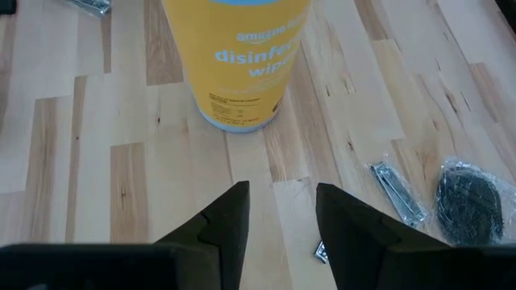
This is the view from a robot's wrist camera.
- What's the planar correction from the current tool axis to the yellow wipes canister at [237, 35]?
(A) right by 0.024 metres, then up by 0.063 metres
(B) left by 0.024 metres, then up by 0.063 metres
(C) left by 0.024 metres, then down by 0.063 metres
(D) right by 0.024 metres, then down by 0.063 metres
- (B) left by 0.024 metres, then up by 0.063 metres
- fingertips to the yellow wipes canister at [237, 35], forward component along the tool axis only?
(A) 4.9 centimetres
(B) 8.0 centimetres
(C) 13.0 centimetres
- (B) 8.0 centimetres
